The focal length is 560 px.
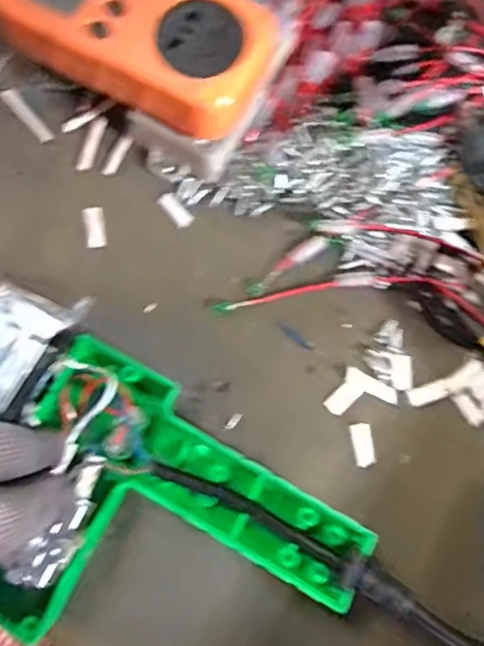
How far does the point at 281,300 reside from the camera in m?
0.294

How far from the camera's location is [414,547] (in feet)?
0.906

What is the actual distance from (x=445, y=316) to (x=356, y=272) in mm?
49

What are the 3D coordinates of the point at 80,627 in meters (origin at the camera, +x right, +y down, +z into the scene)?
(-0.072, 0.133, 0.255)

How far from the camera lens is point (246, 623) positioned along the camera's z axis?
26.5cm

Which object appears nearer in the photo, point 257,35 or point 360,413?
point 257,35

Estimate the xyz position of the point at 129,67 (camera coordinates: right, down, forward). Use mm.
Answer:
(-51, -116, 241)

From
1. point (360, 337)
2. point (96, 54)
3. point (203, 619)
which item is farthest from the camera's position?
point (360, 337)

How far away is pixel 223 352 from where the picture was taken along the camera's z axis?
0.285 meters

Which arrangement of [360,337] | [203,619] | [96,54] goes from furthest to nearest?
1. [360,337]
2. [203,619]
3. [96,54]

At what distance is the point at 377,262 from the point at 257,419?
0.339 feet

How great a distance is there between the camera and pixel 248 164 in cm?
29.7

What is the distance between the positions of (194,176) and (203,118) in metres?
0.051

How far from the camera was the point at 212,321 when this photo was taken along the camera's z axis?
287 mm

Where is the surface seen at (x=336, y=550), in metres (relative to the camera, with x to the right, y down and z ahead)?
(0.038, 0.091, 0.243)

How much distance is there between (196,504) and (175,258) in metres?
0.120

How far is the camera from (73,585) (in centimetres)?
25.4

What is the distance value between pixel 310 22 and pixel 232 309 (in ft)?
0.514

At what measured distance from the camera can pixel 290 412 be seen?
11.21 inches

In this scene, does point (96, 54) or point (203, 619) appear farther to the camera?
point (203, 619)

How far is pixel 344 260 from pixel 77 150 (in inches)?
6.18

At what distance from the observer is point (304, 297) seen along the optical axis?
295 mm

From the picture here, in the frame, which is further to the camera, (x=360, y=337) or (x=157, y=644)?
(x=360, y=337)
